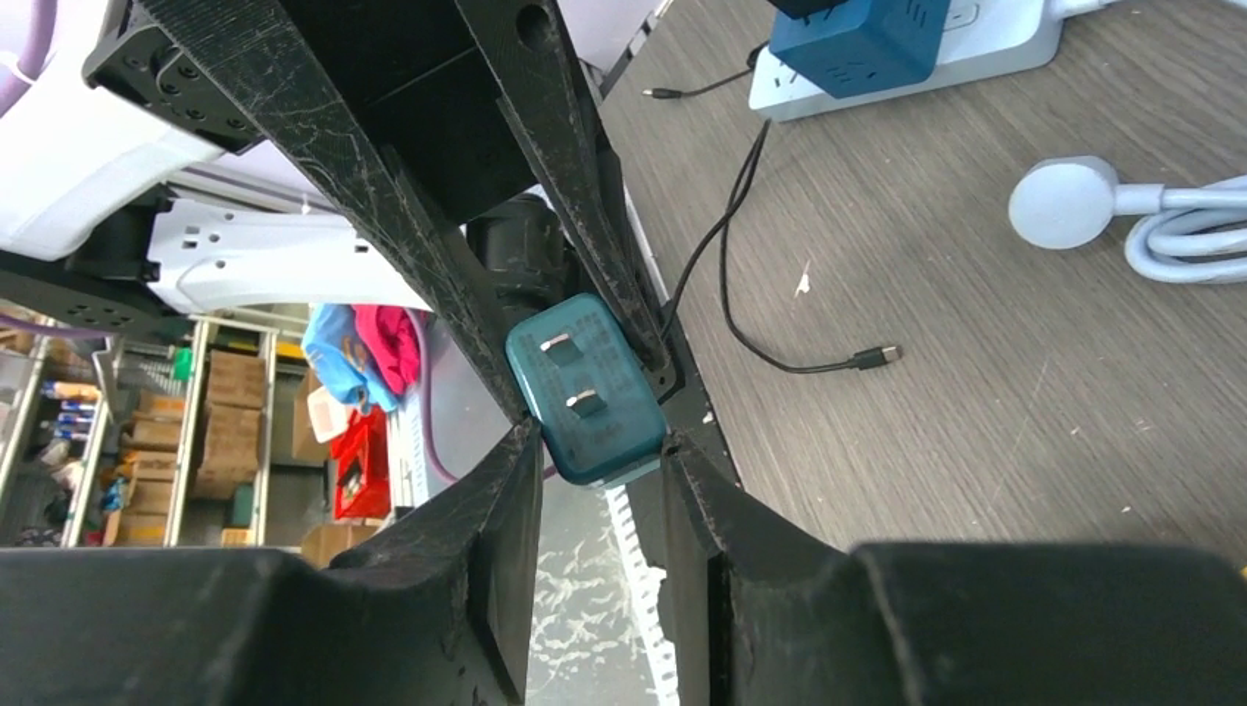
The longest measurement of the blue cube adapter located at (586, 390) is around 0.043 meters.
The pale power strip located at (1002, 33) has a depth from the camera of 0.290 meters.
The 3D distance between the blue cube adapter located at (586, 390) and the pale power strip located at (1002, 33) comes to 0.285 meters.
